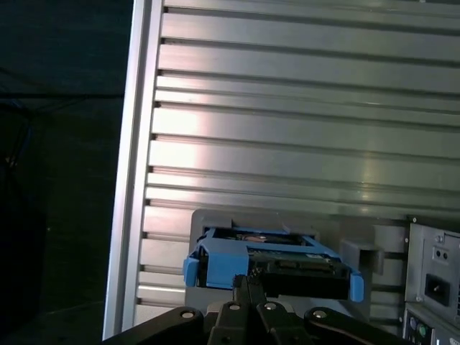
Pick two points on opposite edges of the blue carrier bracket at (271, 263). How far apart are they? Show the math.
Physical size ≈ 11.3 cm
Edge pixels: (187, 257), (354, 269)
Apparent size = √((354 − 187)² + (269 − 257)²) = 167 px
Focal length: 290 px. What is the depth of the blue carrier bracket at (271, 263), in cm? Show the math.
Depth = focal length × physical size ÷ apparent size = 290 × 11.3 ÷ 167 = 19.6 cm
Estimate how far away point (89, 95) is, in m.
1.161
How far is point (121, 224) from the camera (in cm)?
34.1
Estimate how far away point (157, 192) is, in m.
0.343
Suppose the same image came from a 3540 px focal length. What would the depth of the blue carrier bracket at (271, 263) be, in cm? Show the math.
Depth = focal length × physical size ÷ apparent size = 3540 × 11.3 ÷ 167 = 239.5 cm
